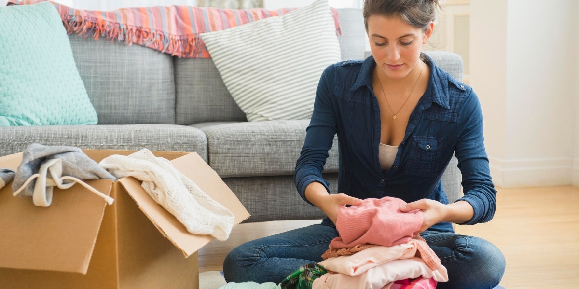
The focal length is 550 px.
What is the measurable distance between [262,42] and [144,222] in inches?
50.2

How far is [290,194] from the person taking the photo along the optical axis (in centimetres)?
170

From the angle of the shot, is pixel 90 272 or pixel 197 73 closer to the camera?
pixel 90 272

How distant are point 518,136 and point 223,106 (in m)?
1.60

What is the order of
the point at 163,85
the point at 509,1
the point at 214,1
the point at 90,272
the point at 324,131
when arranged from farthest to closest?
the point at 214,1, the point at 509,1, the point at 163,85, the point at 324,131, the point at 90,272

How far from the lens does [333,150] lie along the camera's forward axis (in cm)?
172

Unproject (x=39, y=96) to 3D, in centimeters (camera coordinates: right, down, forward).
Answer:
(-84, -16, 183)

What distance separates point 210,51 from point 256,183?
28.1 inches

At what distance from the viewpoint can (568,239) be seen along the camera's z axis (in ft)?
6.27

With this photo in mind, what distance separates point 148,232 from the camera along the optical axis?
1.02 m

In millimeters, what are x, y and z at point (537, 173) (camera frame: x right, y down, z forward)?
(1283, 152, 2824)

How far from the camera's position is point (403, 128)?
1319mm

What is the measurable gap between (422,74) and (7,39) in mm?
1360

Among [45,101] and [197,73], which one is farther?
[197,73]

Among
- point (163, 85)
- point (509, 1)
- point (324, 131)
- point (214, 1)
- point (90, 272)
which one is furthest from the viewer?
point (214, 1)

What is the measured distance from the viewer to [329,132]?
4.48 ft

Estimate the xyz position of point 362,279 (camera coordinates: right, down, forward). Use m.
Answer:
(0.13, 0.25, 0.99)

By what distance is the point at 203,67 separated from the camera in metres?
2.20

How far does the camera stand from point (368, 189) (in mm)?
1351

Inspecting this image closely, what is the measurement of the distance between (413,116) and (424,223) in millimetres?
314

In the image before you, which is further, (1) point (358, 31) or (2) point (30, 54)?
(1) point (358, 31)

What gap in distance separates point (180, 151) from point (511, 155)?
1.90 m

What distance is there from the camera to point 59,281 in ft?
3.08
